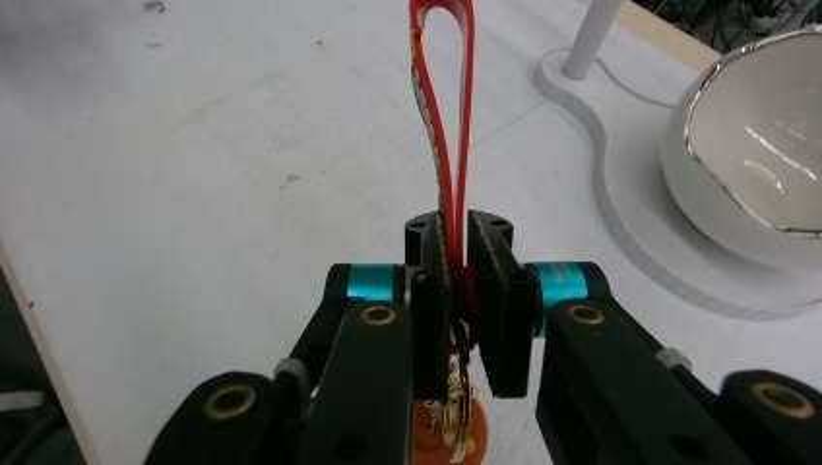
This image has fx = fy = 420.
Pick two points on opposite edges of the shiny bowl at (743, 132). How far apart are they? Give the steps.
Physical span ≈ 11.9 cm
Edges: (741, 49), (741, 254)
Span in the image = 254 − 49 = 205 px
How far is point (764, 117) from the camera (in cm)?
26.7
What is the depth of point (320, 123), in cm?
31.1
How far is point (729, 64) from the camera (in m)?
0.242
